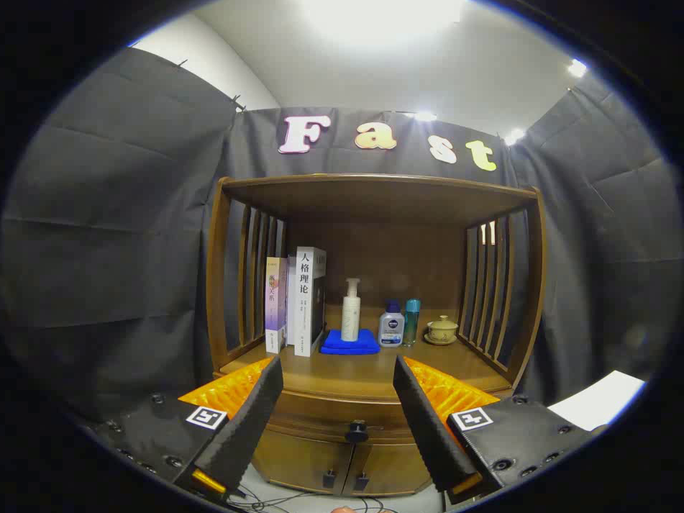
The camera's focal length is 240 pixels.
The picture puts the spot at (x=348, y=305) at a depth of 564 millimeters.
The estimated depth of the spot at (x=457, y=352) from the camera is 477 millimeters.
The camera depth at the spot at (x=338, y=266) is 677 millimeters.
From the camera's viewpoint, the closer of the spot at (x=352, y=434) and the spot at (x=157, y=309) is the spot at (x=352, y=434).
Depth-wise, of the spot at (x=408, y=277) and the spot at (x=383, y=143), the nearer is the spot at (x=408, y=277).
